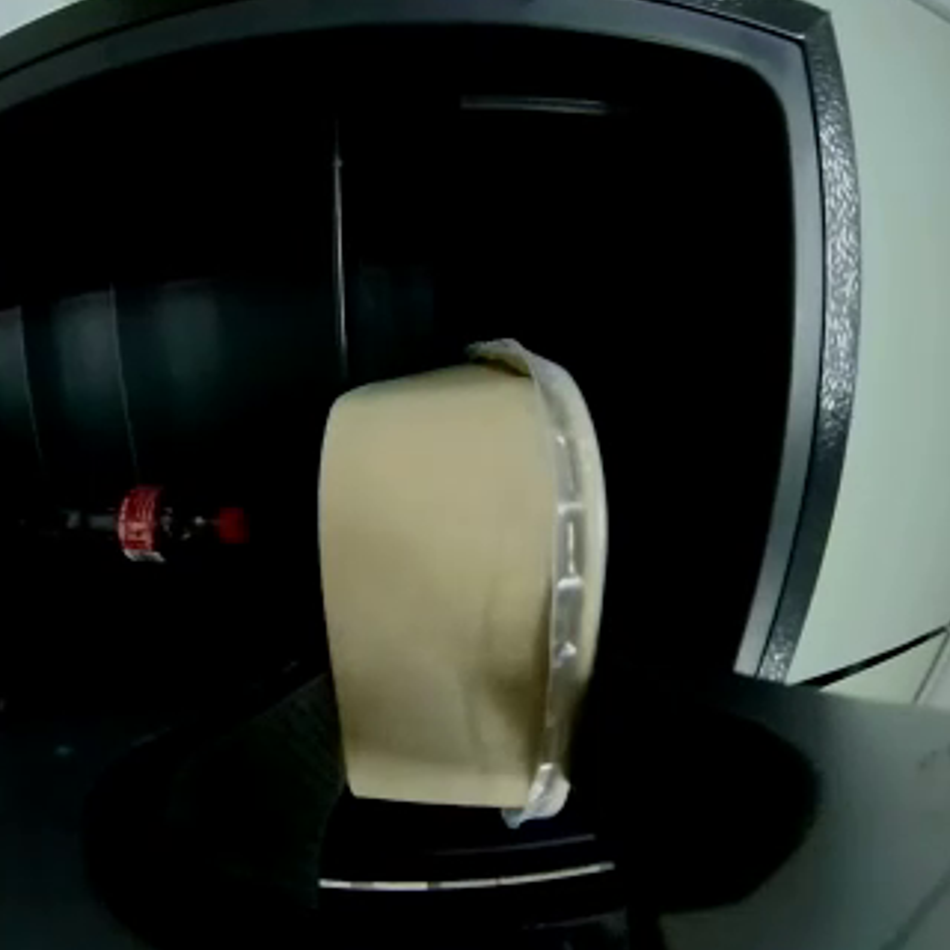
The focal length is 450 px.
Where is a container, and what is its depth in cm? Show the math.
Position in the image: (443, 580)
Edge pixels: (322, 581), (604, 581)
Size in the image = 604 - 322 = 282 px
Physical size ≈ 5.1 cm
Distance = focal length * physical size / size in the image = 450 * 5.1 / 282 = 8.1 cm
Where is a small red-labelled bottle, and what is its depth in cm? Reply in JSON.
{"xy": [152, 526], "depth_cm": 29.1}
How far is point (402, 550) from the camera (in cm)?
7.7
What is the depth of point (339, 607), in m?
0.079
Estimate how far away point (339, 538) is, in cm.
7.9
